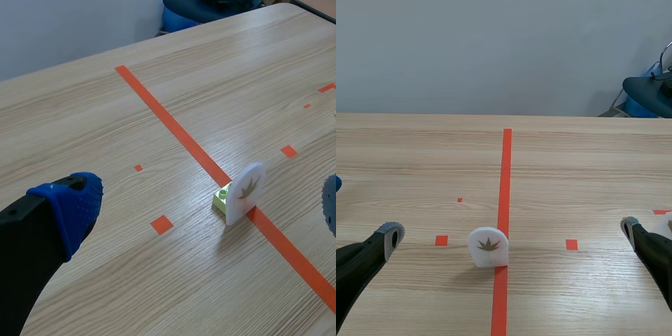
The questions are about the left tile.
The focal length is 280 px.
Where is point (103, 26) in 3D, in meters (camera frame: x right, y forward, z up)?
(-0.315, 1.402, 0.704)

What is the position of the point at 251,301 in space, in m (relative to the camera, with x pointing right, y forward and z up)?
(0.084, 0.267, -0.135)

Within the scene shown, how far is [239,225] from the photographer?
320 mm

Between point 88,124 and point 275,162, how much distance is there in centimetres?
28.6

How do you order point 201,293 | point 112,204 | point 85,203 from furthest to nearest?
1. point 112,204
2. point 201,293
3. point 85,203

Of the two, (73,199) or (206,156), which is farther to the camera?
(206,156)

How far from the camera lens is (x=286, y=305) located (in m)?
0.263

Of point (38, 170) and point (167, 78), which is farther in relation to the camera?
point (167, 78)

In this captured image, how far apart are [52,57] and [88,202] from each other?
136.8cm

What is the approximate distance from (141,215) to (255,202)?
14.0 centimetres

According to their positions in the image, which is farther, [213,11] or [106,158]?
[213,11]

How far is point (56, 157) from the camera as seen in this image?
392 mm

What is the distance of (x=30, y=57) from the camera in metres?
1.205

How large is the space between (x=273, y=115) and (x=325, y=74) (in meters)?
0.181

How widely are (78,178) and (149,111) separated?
36.0 centimetres

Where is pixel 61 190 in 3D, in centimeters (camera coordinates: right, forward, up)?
(-3.4, 9.1, -0.7)

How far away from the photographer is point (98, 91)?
0.483 meters

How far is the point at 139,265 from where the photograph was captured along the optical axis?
0.295 m

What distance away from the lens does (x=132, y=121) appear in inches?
17.14

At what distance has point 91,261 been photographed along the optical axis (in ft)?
0.981

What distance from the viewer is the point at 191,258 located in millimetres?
297

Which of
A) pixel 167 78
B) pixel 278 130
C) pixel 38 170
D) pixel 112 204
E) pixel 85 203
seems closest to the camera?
pixel 85 203

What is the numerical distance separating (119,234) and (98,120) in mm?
198
